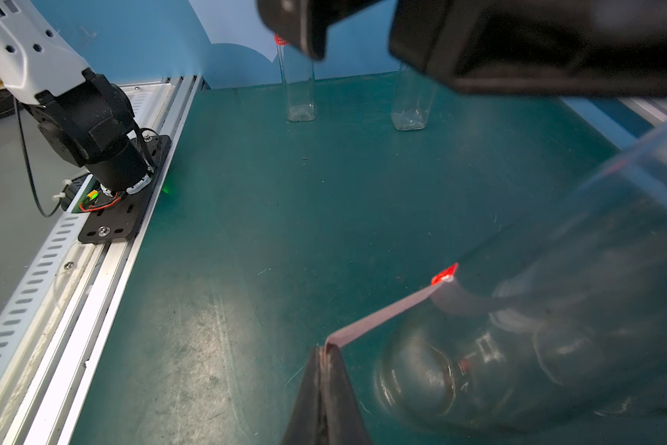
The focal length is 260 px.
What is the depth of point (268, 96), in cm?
55.3
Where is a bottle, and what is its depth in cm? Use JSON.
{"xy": [296, 66], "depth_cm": 41.7}
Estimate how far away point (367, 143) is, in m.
0.451
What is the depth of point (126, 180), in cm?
37.2
